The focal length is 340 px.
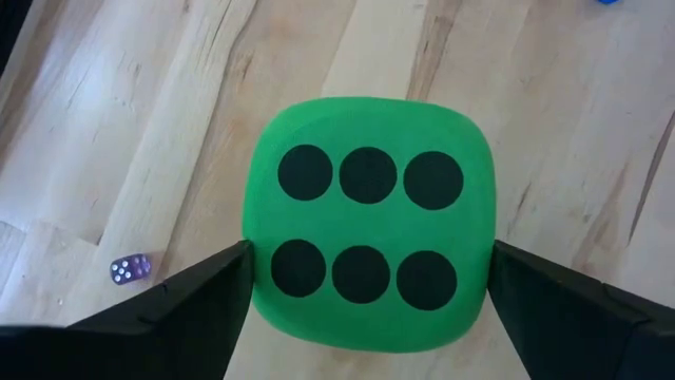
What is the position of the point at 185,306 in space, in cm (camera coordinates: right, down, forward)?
(-3.0, 2.2, 6.6)

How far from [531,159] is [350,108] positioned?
0.119 m

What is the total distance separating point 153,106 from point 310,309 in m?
0.159

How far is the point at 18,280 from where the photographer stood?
195 mm

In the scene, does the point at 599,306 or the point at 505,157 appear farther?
the point at 505,157

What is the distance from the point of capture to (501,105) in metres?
0.178

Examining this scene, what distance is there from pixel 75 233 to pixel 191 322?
175mm

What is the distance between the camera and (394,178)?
0.330 feet

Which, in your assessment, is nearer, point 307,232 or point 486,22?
point 307,232

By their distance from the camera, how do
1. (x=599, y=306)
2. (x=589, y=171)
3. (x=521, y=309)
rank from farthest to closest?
(x=589, y=171) > (x=521, y=309) > (x=599, y=306)

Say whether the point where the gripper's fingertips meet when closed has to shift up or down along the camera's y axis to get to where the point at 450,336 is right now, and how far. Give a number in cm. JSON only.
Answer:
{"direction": "down", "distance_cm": 2.3}

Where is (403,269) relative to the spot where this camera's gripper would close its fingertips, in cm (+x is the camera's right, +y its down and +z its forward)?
(0.8, 0.3, -1.1)

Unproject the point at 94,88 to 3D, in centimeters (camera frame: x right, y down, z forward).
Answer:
(-14.4, -6.1, 19.7)

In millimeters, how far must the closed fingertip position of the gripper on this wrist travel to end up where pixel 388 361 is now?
97

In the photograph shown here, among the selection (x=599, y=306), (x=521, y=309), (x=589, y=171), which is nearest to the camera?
(x=599, y=306)

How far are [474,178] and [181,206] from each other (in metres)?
0.156

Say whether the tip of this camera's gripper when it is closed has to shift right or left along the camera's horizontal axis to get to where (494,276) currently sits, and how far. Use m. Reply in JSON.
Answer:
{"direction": "right", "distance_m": 0.035}

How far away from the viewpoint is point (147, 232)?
190 millimetres

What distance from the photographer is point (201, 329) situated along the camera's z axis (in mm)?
73

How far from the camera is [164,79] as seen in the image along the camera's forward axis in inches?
7.64

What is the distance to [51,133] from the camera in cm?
19.8

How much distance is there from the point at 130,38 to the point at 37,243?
0.130m

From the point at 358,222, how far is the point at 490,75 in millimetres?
129

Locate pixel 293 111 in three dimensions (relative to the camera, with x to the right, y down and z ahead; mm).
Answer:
(-15, -26, 109)

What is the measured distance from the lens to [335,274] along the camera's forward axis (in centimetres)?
10.1

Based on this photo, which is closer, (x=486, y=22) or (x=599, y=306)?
(x=599, y=306)

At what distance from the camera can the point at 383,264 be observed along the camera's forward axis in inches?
3.92
